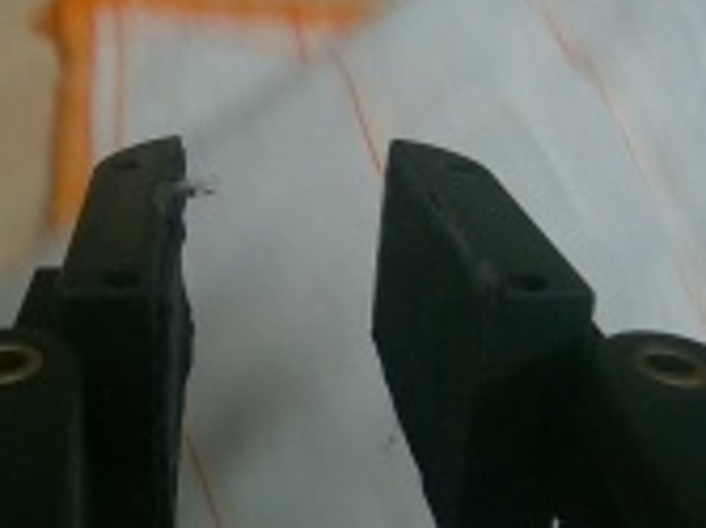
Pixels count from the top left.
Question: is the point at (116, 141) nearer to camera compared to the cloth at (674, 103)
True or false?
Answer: True.

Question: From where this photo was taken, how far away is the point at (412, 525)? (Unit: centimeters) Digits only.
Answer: 14.4

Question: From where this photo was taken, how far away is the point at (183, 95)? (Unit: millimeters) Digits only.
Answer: 165

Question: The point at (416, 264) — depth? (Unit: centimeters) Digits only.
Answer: 8.6

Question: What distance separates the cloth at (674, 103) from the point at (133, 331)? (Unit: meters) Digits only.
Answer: 0.142

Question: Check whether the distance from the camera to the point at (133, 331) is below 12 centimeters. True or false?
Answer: True.

